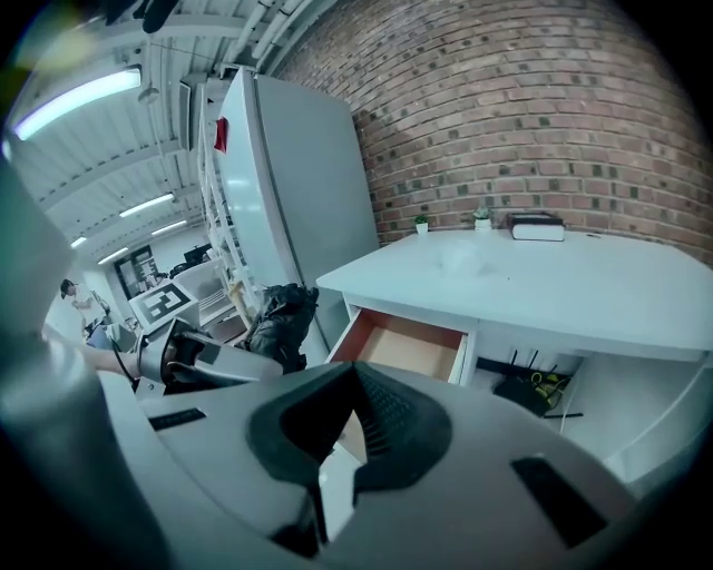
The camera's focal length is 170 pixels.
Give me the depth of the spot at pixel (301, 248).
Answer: 56.2 centimetres
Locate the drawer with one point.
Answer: (407, 349)
